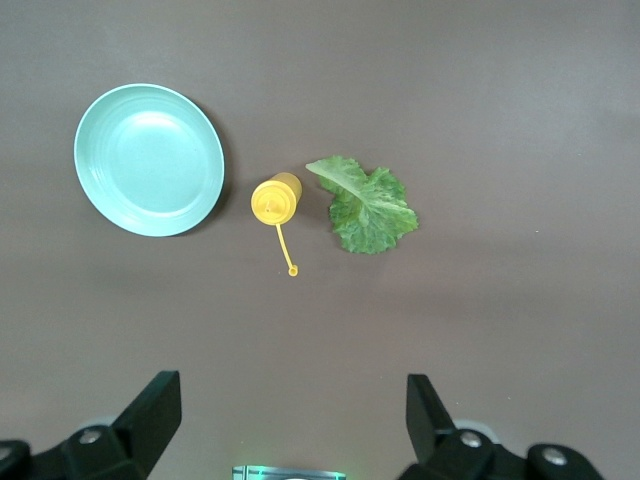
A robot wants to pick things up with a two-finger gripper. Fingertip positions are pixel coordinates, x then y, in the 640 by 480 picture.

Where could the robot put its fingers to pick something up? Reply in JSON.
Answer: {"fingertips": [[251, 180], [300, 220]]}

